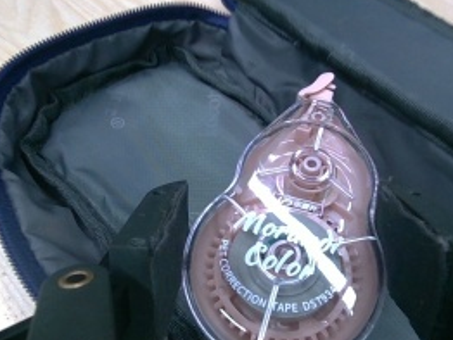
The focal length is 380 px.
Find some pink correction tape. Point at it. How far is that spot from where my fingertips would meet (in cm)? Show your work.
Where the fingertips would meet: pixel (278, 206), depth: about 11.2 cm
Pink correction tape: pixel (282, 275), depth: about 7.9 cm
Ahead = object depth - fingertip depth = 7.9 - 11.2 = -3.3 cm
Right of the fingertips: about -0.2 cm
Down from the fingertips: about 1.3 cm
Total distance = sqrt(ahead^2 + right^2 + down^2) = sqrt((-3.3)^2 + (-0.2)^2 + 1.3^2) = 3.6 cm
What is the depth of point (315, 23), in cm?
16.7
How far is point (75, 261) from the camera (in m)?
0.134
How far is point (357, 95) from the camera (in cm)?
15.5
